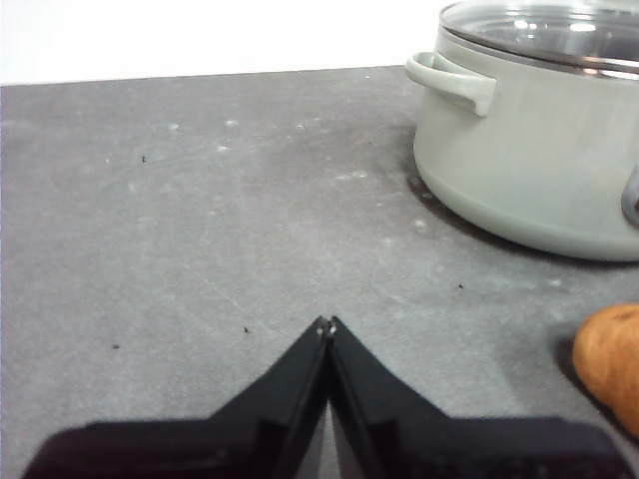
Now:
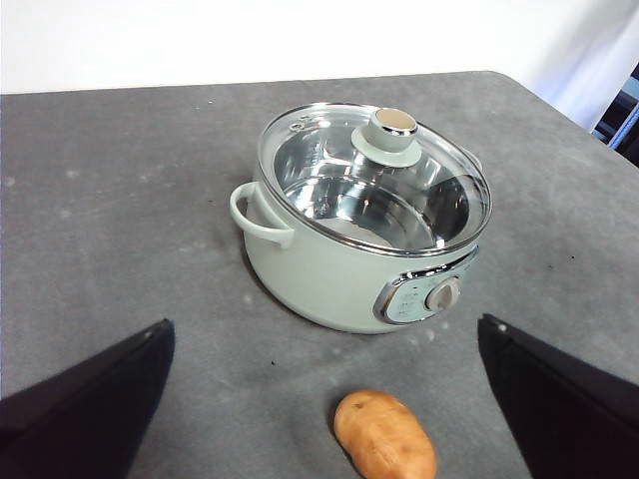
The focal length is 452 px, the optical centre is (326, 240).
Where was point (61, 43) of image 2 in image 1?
[231, 22]
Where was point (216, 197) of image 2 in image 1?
[375, 140]
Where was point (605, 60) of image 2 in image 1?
out of view
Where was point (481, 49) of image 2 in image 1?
out of view
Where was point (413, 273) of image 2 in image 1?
out of view
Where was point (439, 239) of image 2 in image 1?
out of view
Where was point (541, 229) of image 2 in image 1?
out of view
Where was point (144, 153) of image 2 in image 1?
[301, 109]
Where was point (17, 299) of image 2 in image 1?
[166, 206]
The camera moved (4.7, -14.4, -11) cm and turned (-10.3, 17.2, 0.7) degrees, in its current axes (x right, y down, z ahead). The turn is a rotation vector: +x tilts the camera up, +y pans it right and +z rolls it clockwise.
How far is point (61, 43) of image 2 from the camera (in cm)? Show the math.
Same point in image 1: (231, 22)
Lens distortion: small
With the camera's turn undone = (231, 22) rotated by (10.3, -17.2, -0.7) degrees = (47, -126)
Parallax in y = -126 - 43 = -169 px
Pixels from centre = -126 - 240 = -366 px
Depth = (focal length * move down - pixels from centre * move ahead) / parallax = (452 * (-14.4) - (-366) * (-11)) / (-169) = (-6508.8 - 4026) / (-169) = -10534.8 / (-169) = 62.3 cm
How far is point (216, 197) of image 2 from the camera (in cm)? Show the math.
Same point in image 1: (375, 140)
Lens distortion: small
With the camera's turn undone = (375, 140) rotated by (10.3, -17.2, -0.7) degrees = (235, 48)
Parallax in y = 48 - 197 = -149 px
Pixels from centre = 48 - 240 = -192 px
Depth = (focal length * move down - pixels from centre * move ahead) / parallax = (452 * (-14.4) - (-192) * (-11)) / (-149) = (-6508.8 - 2112) / (-149) = -8620.8 / (-149) = 57.9 cm
